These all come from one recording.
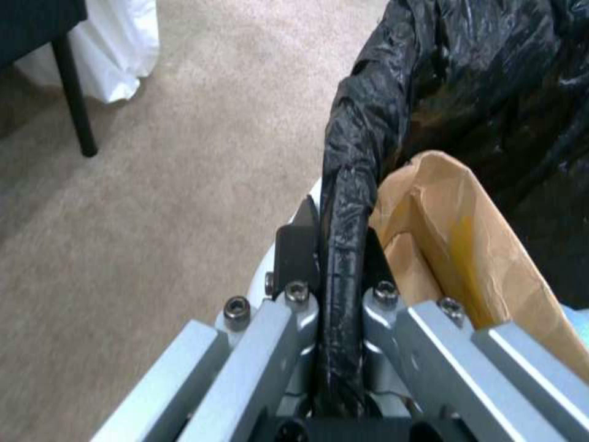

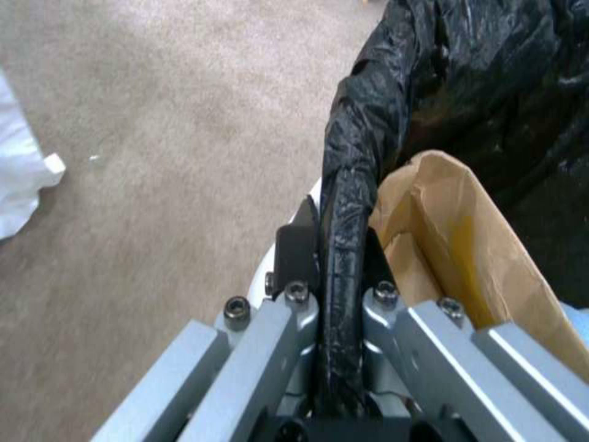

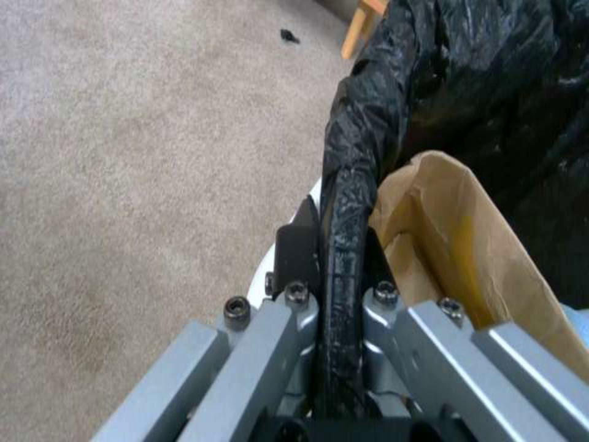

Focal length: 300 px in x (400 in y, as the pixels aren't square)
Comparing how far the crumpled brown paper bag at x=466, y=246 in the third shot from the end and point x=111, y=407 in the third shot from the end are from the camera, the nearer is the crumpled brown paper bag at x=466, y=246 in the third shot from the end.
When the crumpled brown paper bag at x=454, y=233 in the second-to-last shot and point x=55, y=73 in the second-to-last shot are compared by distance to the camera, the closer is the crumpled brown paper bag at x=454, y=233 in the second-to-last shot.
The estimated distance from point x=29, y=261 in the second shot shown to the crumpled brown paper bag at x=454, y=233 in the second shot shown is 53.6 centimetres.
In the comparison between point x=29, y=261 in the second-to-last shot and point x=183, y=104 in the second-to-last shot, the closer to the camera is point x=29, y=261 in the second-to-last shot.
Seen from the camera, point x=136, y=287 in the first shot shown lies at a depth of 46.0 centimetres.
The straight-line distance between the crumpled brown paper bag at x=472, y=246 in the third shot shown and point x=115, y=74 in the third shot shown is 68.5 centimetres.
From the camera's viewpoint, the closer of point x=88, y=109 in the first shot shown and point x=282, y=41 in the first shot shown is point x=88, y=109 in the first shot shown.
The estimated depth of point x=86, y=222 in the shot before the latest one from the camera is 47.6 centimetres.
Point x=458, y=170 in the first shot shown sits 15.1 centimetres from the camera.
